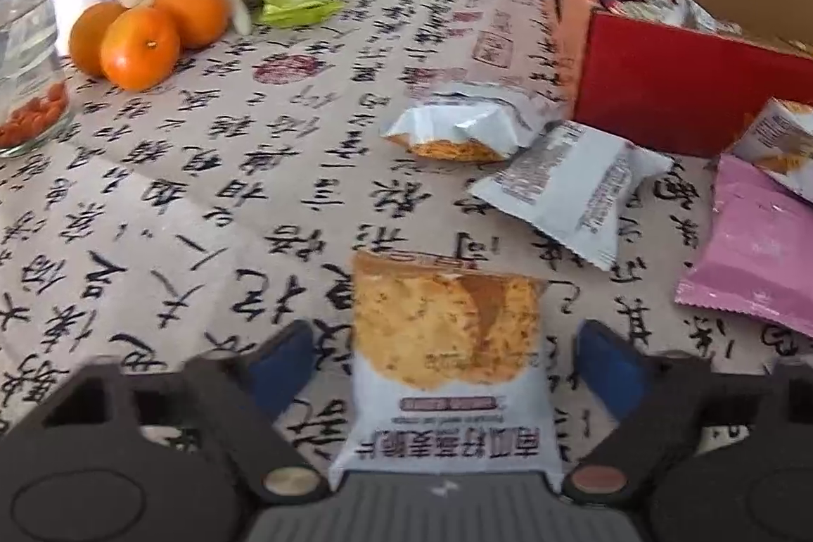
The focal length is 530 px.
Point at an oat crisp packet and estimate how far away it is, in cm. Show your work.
Location: (449, 361)
Edges: (352, 369), (544, 371)
Size in the image = sqrt((544 - 352)^2 + (371 - 369)^2) = 192 px
True size: about 5.3 cm
Distance from the camera = focal length * true size / size in the image = 530 * 5.3 / 192 = 14.6 cm
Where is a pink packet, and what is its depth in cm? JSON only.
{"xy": [769, 262], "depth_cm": 16.9}
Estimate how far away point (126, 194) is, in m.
0.210
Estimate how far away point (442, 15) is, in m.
0.379
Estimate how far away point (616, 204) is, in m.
0.191
